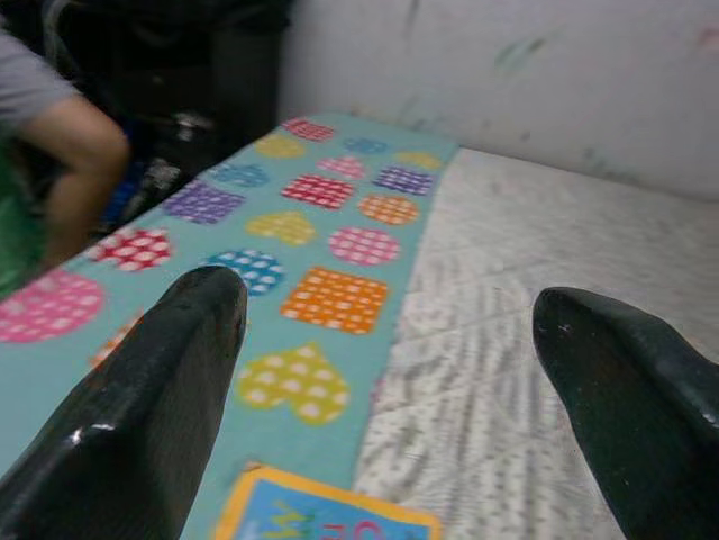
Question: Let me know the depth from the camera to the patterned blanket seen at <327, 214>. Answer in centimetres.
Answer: About 87.6 centimetres.

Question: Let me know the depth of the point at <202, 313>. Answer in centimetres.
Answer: About 7.7 centimetres.

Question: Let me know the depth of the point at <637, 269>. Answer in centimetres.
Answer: About 86.6 centimetres.

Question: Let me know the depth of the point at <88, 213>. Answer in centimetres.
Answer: About 101.4 centimetres.

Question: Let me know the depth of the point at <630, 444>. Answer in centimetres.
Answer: About 7.0 centimetres.

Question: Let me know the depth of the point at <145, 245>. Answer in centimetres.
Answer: About 70.2 centimetres.

